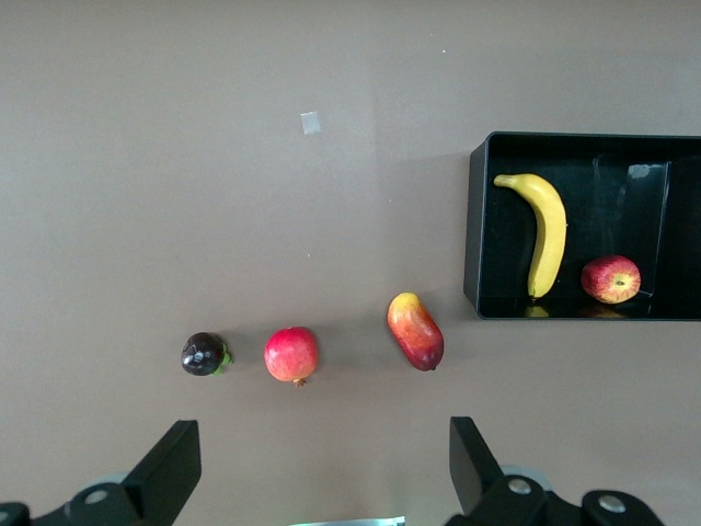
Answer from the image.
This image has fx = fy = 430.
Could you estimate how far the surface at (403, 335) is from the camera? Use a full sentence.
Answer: The image puts the surface at (403, 335) at a depth of 612 millimeters.
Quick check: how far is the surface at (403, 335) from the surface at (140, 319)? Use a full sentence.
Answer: The Euclidean distance from the surface at (403, 335) to the surface at (140, 319) measures 399 millimeters.
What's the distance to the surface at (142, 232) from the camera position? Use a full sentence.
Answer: Seen from the camera, the surface at (142, 232) lies at a depth of 627 millimeters.
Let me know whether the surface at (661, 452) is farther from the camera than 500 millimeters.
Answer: yes
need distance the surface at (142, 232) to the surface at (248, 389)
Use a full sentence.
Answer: A string stretched from the surface at (142, 232) to the surface at (248, 389) would measure 287 millimeters.
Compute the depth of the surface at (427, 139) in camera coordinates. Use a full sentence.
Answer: The surface at (427, 139) appears at a camera distance of 618 millimeters.
